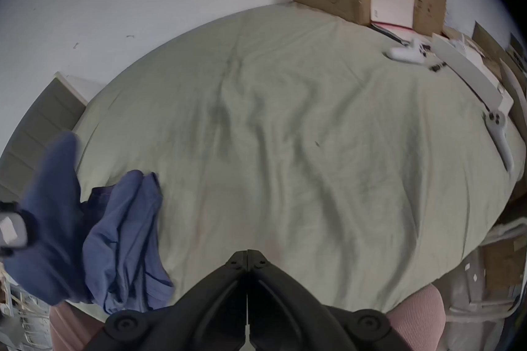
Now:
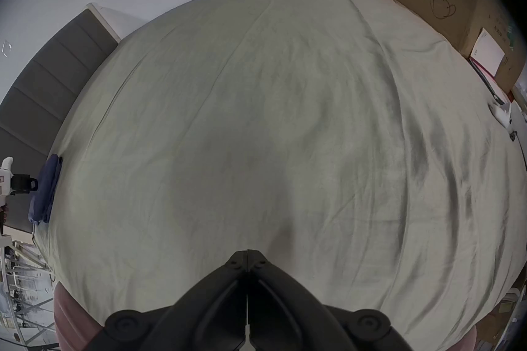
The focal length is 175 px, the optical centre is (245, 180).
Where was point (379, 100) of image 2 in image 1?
[204, 113]
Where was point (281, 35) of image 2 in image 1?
[166, 89]
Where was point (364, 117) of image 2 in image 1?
[189, 130]
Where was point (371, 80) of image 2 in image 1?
[205, 100]
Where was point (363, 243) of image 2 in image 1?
[176, 205]
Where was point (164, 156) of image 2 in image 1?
[102, 186]
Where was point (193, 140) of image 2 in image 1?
[113, 173]
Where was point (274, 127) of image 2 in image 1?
[143, 156]
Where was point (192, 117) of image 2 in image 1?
[114, 161]
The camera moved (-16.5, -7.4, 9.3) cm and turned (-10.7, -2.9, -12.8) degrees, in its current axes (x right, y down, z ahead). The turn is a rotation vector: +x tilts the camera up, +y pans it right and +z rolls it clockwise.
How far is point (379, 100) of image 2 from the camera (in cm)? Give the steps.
Match in image 1: (204, 113)
Lens distortion: too large to triangulate
Estimated depth ≈ 13.9 cm
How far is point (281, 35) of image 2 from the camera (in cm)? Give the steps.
Match in image 1: (166, 89)
Lens distortion: too large to triangulate
Estimated depth ≈ 21.1 cm
